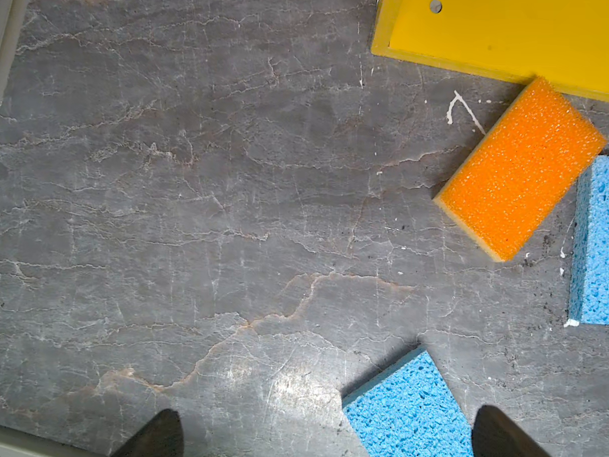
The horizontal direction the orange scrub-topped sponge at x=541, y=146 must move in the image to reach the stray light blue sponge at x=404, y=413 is left.
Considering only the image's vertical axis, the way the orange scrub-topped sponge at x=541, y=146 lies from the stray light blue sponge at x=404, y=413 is up.
